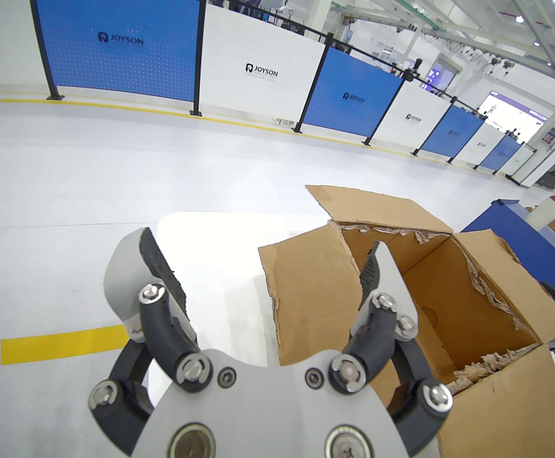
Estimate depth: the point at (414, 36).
Roughly 4.529 m.
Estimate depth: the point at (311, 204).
Roughly 1.863 m.
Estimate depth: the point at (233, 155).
Roughly 2.047 m.
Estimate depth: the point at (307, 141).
Roughly 2.947 m.
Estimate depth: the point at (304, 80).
Roughly 2.652 m.
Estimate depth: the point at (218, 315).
Roughly 0.323 m.
